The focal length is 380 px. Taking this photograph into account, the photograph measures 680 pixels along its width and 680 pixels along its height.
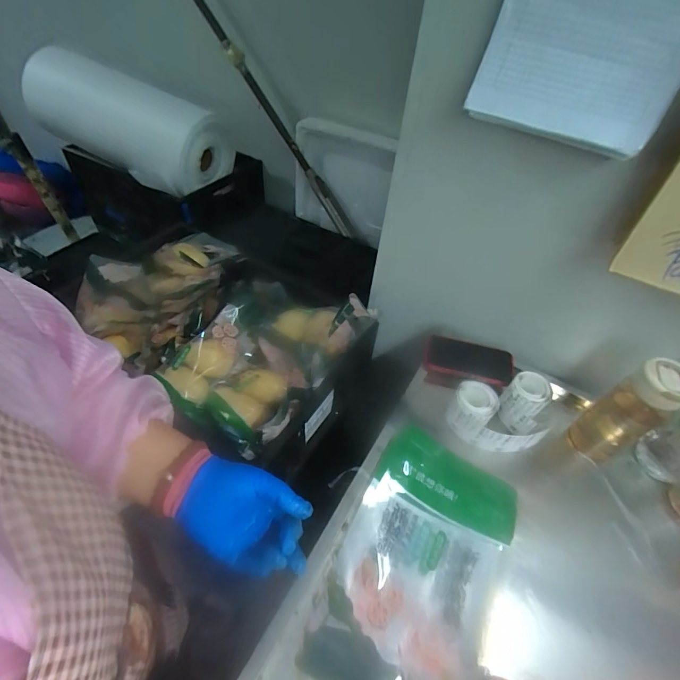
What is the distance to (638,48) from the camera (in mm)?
422

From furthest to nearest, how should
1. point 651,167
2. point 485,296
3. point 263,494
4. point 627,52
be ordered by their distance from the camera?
point 485,296 → point 651,167 → point 627,52 → point 263,494

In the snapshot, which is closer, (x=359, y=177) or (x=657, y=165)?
(x=657, y=165)

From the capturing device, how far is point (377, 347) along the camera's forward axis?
0.98 m

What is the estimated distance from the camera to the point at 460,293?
0.83 m

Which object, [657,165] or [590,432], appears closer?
[657,165]

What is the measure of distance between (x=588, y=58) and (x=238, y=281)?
2.276 feet

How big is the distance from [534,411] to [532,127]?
0.43m

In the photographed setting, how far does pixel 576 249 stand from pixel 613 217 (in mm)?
79

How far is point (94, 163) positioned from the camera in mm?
1156

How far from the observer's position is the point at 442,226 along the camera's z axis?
78.5 cm

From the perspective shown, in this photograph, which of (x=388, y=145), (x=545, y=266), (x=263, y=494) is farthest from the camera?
(x=388, y=145)

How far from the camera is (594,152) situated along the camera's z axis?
489 mm

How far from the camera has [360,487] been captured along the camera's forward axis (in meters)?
0.57

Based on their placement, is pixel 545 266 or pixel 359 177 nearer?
pixel 545 266

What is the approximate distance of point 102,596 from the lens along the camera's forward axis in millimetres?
223

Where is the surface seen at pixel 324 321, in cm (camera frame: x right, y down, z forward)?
(-3.1, -3.6, 75.7)

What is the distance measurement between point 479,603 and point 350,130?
3.768 feet

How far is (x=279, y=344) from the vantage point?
706 mm

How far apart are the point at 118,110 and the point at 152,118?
10.0 centimetres

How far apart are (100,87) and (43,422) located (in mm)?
1227

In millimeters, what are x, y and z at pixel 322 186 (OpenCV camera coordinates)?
(-56, -481, 1200)

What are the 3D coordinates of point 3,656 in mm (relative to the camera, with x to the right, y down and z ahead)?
(-145, 137, 165)
